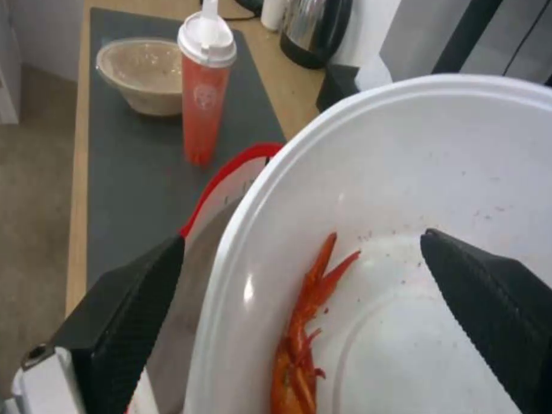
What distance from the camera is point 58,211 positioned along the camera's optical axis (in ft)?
4.11

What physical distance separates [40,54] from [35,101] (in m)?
0.24

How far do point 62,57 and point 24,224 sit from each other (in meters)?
0.82

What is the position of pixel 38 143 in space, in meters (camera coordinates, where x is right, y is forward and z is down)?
(-1.130, 1.392, -0.225)

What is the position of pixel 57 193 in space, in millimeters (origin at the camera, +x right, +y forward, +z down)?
(-970, 1292, -45)

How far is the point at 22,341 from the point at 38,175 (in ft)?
1.93

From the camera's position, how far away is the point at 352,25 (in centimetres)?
86.8

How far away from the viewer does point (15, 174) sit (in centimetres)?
128.1

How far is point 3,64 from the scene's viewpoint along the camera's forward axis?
1.30 metres

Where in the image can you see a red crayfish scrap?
(301,349)

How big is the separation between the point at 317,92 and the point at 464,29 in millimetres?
372

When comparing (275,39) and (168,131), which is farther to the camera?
(275,39)

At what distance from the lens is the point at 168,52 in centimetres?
63.4

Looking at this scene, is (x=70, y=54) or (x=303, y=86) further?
(x=70, y=54)

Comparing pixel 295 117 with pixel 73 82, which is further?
pixel 73 82

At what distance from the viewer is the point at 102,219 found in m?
0.46

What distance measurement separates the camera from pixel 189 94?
479mm

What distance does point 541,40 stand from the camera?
88.7cm
